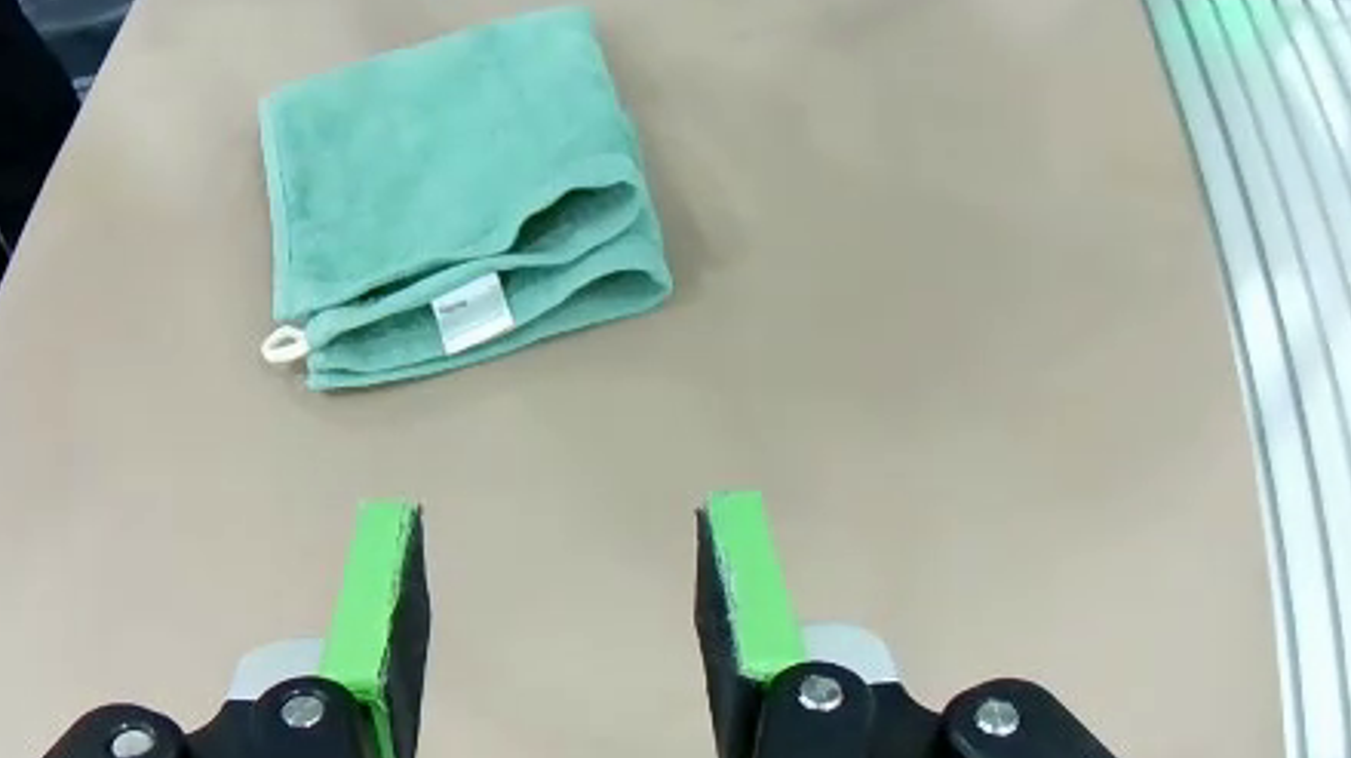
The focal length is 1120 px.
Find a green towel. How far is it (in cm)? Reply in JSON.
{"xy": [452, 170], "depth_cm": 51.5}
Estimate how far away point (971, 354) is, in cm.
44.1
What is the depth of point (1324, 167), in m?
0.623
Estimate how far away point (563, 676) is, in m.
0.391
